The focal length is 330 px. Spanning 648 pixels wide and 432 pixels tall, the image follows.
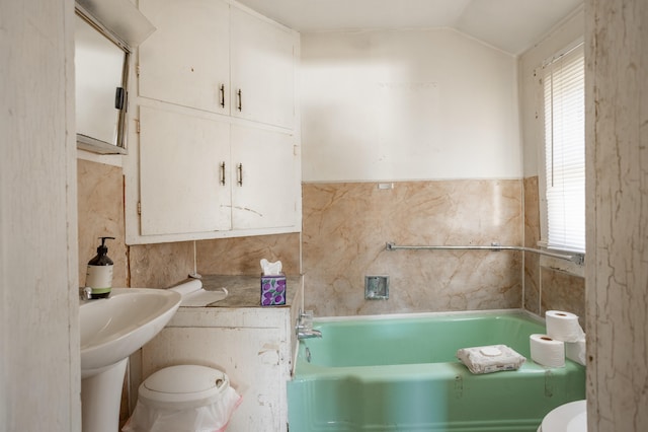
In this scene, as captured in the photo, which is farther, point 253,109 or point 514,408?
point 253,109

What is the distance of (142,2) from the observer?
1474 mm

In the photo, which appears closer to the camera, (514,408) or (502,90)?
(514,408)

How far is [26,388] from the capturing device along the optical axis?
38 centimetres

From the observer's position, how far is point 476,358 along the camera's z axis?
1.54m

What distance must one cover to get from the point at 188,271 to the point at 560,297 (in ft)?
7.54

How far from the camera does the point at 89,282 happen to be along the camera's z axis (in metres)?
1.09

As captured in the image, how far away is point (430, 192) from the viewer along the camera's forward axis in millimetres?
2250

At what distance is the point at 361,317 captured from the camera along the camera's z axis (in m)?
2.24

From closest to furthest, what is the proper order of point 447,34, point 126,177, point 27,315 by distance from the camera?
point 27,315, point 126,177, point 447,34

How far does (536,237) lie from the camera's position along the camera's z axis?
7.10 feet

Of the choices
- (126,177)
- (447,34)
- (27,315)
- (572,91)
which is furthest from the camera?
(447,34)

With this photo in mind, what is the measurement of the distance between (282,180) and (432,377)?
1.34m

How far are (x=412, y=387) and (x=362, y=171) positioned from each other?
1324 millimetres

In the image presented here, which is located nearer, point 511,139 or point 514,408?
point 514,408

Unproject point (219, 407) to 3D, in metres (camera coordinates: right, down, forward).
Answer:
(-0.41, 0.75, 1.29)

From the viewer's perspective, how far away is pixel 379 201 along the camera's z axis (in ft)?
7.35

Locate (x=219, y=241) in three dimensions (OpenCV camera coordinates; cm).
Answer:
(-70, 17, 217)

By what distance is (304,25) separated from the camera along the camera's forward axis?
7.01 ft

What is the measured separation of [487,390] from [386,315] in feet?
2.65

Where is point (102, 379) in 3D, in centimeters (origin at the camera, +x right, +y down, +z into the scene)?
(-70, 52, 103)

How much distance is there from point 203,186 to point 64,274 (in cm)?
127

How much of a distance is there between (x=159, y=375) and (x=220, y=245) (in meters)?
0.94
